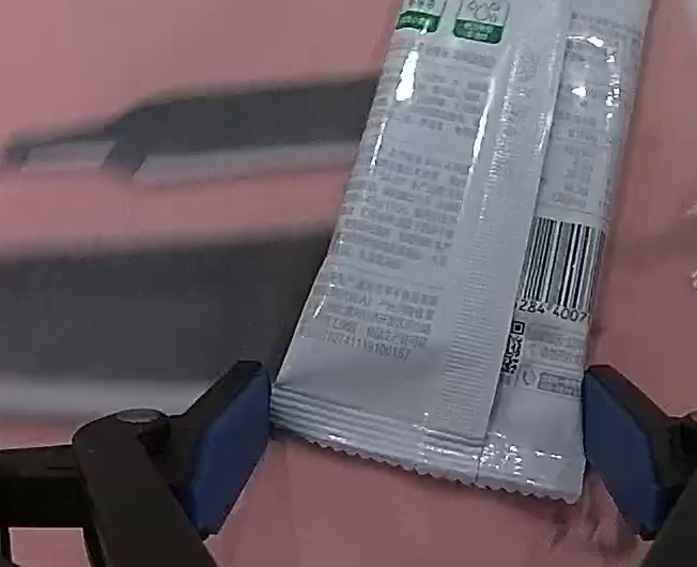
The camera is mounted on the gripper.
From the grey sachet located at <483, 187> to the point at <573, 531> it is 3in.
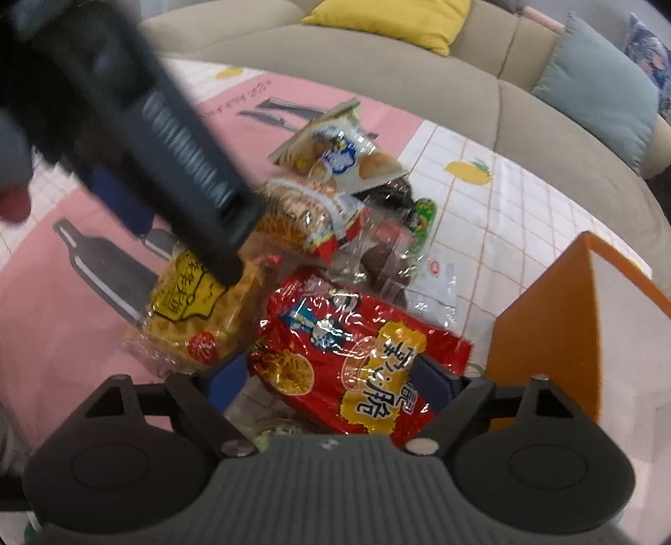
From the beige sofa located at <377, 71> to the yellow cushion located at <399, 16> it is 15in.
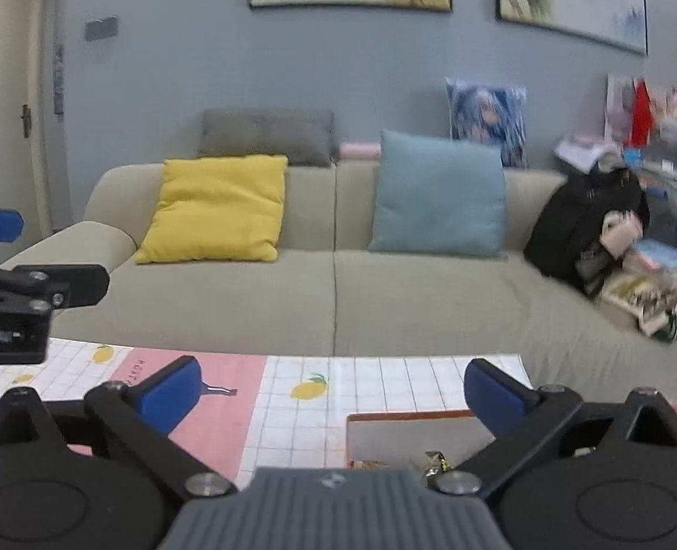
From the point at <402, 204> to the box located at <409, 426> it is 37in.
